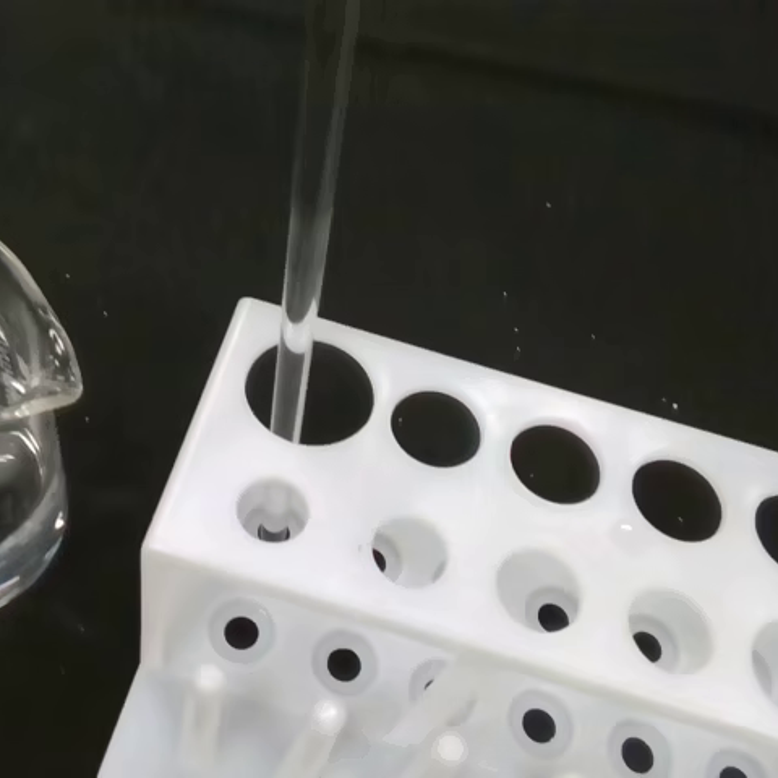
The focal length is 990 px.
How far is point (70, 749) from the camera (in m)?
0.26
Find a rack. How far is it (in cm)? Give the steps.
Pixel: (500, 551)
Opposite edges: (146, 538), (759, 538)
Span in pixels = 759 - 146 = 613 px
Real span ≈ 13.5 cm
Distance from the camera = focal length · real span / span in pixels = 990 · 13.5 / 613 = 21.8 cm
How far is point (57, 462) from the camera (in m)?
0.26
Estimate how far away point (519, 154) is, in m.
0.41
